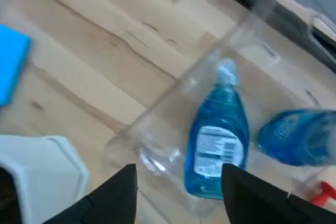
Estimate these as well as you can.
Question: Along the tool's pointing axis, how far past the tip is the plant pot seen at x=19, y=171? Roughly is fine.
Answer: Close to 0.10 meters.

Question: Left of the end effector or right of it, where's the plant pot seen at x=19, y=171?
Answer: I'm going with left.

